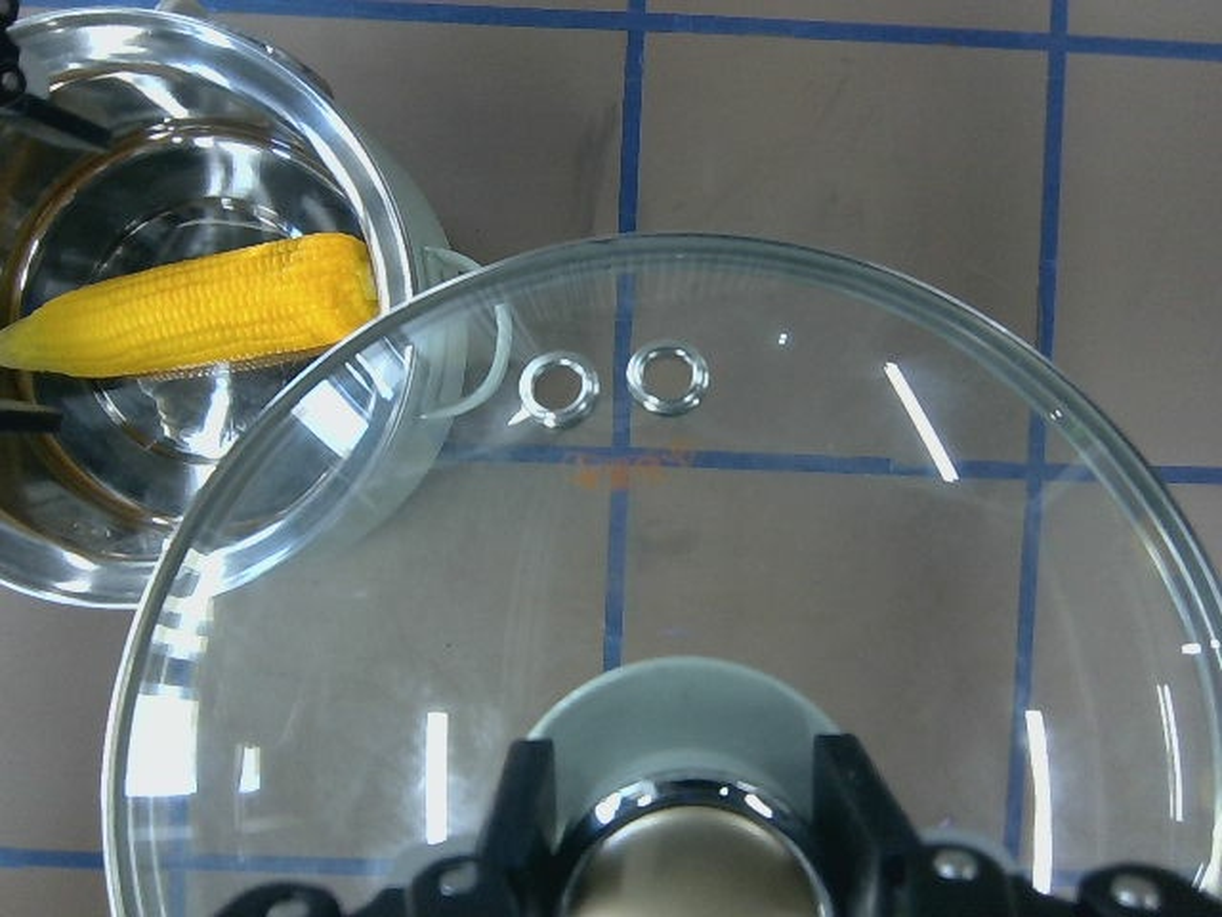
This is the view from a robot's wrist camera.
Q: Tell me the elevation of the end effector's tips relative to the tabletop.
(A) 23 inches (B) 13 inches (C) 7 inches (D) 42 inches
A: B
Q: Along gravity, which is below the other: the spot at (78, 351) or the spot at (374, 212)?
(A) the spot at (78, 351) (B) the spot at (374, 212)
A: A
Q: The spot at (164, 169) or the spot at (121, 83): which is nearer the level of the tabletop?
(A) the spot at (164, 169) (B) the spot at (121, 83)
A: A
